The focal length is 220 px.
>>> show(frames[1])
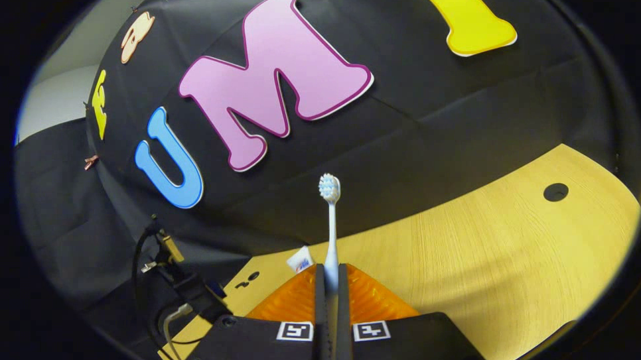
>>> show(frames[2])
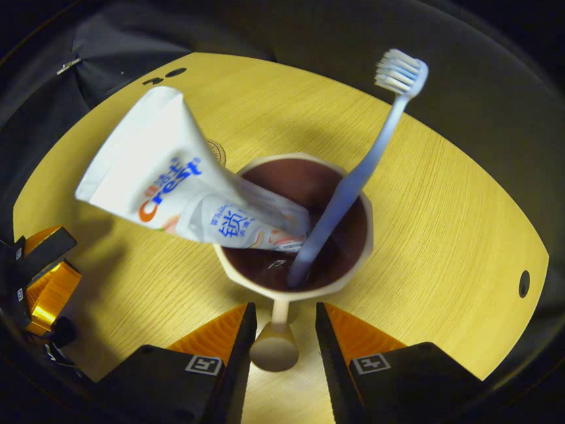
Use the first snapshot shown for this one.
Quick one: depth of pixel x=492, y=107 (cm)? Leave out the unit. 26.3
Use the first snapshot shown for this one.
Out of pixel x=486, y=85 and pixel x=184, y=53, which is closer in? pixel x=486, y=85
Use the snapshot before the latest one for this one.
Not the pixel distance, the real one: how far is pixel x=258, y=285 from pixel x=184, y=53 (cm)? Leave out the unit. 76.0
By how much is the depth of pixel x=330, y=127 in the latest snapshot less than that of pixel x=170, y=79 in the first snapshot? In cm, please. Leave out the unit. 13.2
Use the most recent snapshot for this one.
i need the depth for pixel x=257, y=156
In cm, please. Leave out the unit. 22.9
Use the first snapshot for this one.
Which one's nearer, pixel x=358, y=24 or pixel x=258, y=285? pixel x=358, y=24
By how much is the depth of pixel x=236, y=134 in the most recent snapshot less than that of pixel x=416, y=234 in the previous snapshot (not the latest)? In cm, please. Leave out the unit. 14.9
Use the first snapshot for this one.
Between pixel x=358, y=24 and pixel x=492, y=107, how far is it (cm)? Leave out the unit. 28.1
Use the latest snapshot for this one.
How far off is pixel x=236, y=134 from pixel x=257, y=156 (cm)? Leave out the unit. 5.4
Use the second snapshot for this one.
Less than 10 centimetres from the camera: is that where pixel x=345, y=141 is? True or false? False.
